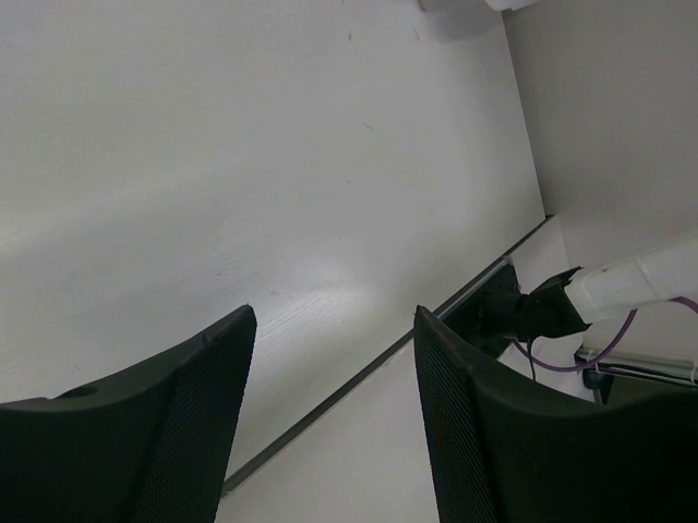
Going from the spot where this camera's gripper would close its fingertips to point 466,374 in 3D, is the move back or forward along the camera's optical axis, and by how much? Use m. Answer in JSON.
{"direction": "back", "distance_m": 0.061}

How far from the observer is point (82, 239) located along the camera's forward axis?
0.299 meters

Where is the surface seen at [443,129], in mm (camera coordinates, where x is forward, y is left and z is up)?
(571, -126, 182)

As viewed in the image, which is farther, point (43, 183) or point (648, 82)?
point (648, 82)

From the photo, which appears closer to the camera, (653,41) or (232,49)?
(232,49)

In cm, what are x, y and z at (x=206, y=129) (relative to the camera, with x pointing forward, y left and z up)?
(35.9, 12.0, 11.5)

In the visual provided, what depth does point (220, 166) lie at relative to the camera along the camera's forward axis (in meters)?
0.366

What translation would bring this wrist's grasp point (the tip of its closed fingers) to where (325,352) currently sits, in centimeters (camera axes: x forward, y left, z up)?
(28.9, 1.8, -7.2)

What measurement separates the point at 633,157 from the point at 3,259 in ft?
2.577

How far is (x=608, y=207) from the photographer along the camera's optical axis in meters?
0.717

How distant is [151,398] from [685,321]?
0.890m

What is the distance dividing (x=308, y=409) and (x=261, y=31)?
36.3cm

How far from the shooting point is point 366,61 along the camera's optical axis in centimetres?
48.1

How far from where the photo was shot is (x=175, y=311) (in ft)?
1.117

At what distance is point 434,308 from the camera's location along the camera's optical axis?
55.3 cm

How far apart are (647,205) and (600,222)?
0.076 m

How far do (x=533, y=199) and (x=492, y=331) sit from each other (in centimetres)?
27.6

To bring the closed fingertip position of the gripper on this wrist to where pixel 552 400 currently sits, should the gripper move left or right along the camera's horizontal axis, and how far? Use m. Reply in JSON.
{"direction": "right", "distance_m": 0.040}

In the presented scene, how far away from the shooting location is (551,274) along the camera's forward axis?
762 millimetres

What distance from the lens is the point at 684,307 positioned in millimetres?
711

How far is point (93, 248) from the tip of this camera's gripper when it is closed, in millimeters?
236

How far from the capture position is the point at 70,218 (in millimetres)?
294

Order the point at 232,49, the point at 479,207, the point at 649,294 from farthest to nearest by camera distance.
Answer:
the point at 479,207 → the point at 649,294 → the point at 232,49

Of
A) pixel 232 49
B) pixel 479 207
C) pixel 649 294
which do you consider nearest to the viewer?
pixel 232 49

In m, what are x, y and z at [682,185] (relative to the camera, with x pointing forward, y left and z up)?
(0.633, -0.498, 0.119)

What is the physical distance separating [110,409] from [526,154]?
2.510ft

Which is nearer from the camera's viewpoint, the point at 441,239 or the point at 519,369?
the point at 441,239
